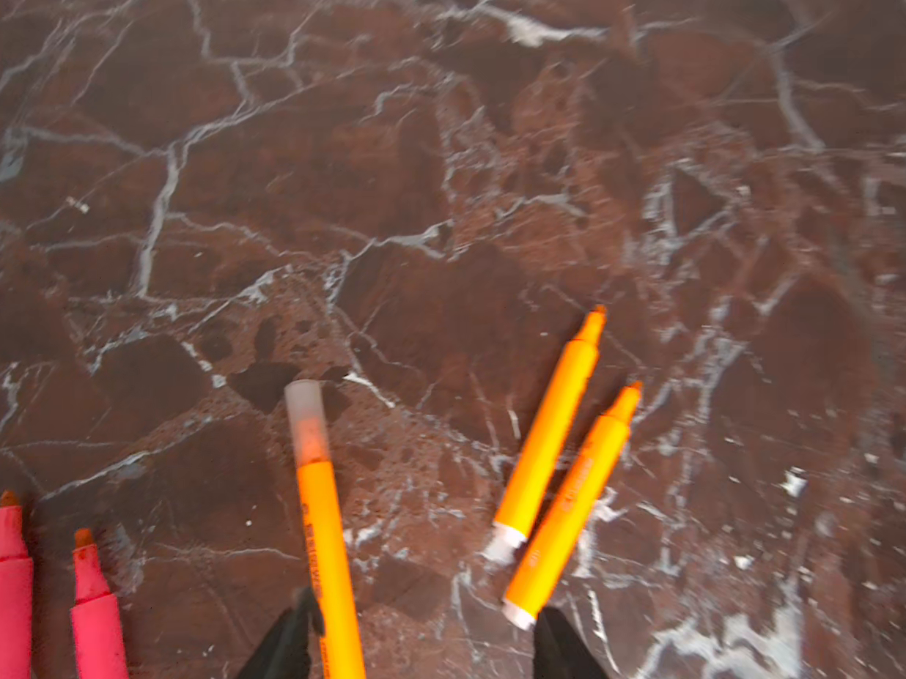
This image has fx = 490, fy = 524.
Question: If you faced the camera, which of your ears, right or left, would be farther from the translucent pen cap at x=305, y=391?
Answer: left

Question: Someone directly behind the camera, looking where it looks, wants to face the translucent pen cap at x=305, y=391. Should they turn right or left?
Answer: left

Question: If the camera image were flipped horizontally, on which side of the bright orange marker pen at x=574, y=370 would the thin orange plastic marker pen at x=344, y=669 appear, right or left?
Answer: right

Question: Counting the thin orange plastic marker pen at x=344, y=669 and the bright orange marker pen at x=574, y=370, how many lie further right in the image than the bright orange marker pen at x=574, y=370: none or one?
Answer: none

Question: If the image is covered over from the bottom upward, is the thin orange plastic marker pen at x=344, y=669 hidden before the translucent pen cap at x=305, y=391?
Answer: yes

